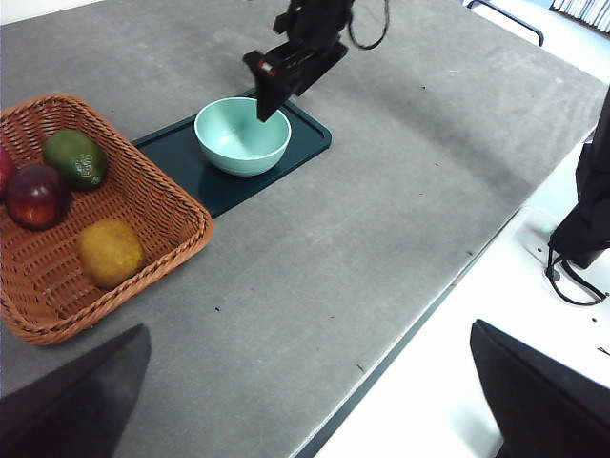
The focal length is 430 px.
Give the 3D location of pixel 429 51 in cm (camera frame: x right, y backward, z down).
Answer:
(23.1, -85.9, -35.2)

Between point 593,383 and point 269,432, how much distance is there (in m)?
0.347

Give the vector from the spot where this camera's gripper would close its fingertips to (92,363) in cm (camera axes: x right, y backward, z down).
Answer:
(-5.0, 2.6, 0.0)

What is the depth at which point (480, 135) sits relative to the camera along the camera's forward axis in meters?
0.712

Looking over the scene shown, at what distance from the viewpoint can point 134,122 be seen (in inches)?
23.98

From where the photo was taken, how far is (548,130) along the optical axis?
748mm

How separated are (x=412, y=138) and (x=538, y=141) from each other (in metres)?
0.225

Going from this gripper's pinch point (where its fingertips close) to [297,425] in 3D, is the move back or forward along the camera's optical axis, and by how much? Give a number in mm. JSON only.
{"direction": "forward", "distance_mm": 270}

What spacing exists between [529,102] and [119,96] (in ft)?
2.291

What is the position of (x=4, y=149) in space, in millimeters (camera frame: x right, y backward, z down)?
(-327, -460, -85)

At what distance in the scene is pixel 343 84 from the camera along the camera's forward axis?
74.6 cm

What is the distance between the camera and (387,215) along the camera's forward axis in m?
0.570

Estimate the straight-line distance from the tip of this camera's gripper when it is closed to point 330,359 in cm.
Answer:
32.8

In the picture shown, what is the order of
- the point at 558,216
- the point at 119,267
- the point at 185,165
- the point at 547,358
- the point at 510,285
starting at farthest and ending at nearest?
the point at 558,216 > the point at 185,165 > the point at 510,285 > the point at 119,267 > the point at 547,358

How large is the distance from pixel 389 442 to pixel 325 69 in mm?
430

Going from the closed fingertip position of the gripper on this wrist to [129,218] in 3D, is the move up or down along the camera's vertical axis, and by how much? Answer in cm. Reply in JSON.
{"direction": "up", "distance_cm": 4.3}

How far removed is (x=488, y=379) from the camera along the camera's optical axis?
0.363 feet

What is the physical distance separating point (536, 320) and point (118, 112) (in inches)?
24.02

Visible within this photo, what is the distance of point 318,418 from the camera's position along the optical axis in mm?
399

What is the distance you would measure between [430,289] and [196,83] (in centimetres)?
47.5

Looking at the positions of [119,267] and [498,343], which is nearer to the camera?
[498,343]

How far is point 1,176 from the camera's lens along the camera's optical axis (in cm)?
45.1

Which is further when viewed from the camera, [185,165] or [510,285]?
[185,165]

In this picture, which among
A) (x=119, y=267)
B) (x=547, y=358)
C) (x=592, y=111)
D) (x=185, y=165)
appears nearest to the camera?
(x=547, y=358)

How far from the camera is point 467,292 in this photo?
0.515 m

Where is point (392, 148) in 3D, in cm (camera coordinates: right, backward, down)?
(12.1, -65.7, -12.3)

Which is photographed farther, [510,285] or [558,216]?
[558,216]
